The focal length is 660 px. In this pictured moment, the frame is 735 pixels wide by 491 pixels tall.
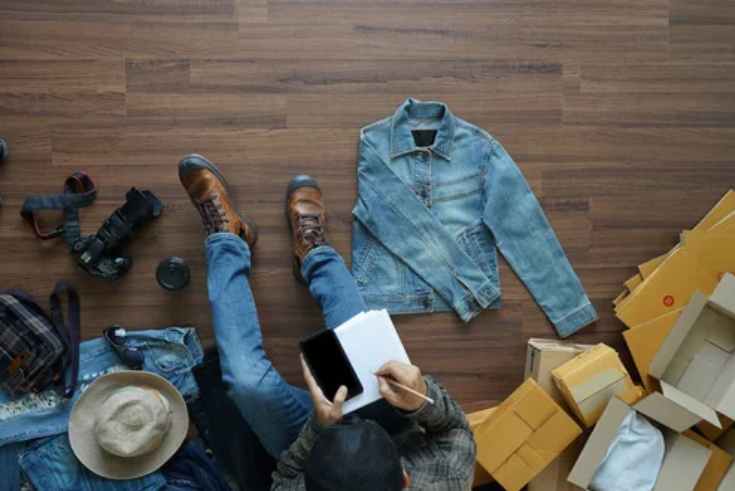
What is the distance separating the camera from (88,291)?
1992 mm

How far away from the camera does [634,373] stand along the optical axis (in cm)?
208

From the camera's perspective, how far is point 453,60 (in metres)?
2.03

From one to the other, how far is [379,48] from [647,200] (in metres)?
0.96

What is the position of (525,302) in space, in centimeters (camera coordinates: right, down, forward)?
(49, 18, 206)

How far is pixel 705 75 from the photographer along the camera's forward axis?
2.09m

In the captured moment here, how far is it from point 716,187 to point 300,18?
140 cm

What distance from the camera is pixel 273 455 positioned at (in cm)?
181

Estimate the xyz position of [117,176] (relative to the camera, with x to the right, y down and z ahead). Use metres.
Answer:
(-0.75, -0.21, 1.99)

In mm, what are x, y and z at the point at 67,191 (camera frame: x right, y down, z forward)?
(-894, -160, 1969)

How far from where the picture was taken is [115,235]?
1921 millimetres

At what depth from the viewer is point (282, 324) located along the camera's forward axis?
6.62 ft

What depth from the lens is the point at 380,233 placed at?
1.99 metres

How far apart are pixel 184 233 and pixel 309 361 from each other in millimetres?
662

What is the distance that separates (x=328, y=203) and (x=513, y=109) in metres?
0.64

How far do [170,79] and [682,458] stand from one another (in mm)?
1821

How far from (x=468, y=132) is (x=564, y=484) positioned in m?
1.07

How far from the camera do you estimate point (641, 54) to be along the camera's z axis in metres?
2.07
